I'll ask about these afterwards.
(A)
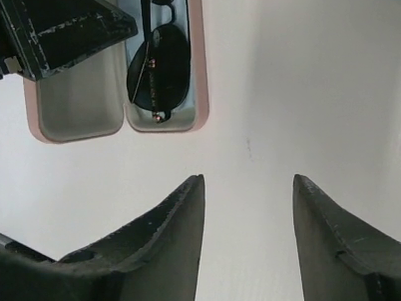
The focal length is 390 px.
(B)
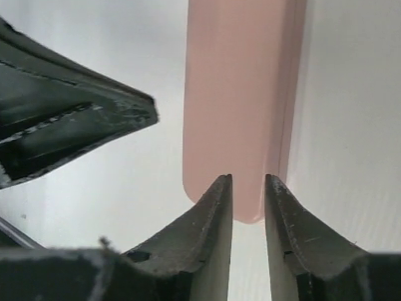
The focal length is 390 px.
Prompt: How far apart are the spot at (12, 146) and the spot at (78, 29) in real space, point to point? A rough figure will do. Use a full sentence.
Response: The direct distance between the spot at (12, 146) and the spot at (78, 29) works out to 8 inches.

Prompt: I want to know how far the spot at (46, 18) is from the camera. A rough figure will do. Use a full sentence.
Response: In camera coordinates, the spot at (46, 18) has a depth of 15 inches.

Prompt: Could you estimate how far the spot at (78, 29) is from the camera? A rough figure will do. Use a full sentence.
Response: From where the picture was taken, the spot at (78, 29) is about 14 inches away.

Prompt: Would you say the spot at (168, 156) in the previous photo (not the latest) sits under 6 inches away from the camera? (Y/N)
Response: N

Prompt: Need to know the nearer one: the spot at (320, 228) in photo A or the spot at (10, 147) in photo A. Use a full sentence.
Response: Weighing the spot at (320, 228) in photo A against the spot at (10, 147) in photo A for camera distance, the nearer is the spot at (320, 228) in photo A.

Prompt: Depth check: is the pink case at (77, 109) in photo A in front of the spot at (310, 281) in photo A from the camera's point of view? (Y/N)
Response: N

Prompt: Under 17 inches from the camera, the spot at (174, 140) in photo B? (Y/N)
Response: Y

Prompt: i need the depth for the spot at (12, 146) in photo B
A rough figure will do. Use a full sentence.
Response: Measured from the camera, the spot at (12, 146) in photo B is 8 inches away.

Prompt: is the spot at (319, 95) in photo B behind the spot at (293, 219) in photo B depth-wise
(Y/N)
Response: Y

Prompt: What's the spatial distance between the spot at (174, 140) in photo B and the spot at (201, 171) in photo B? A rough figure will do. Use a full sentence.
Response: As the crow flies, the spot at (174, 140) in photo B to the spot at (201, 171) in photo B is 2 inches.

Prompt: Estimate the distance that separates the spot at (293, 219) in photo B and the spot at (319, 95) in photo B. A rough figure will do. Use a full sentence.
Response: Taking depth into account, the spot at (293, 219) in photo B and the spot at (319, 95) in photo B are 6 inches apart.

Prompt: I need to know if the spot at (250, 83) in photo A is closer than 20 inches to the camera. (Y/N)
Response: Y

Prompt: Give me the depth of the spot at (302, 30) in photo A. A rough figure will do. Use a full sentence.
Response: The camera sees the spot at (302, 30) in photo A at a depth of 9 inches.

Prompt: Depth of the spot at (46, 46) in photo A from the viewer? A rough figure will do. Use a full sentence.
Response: The camera is separated from the spot at (46, 46) in photo A by 9 inches.

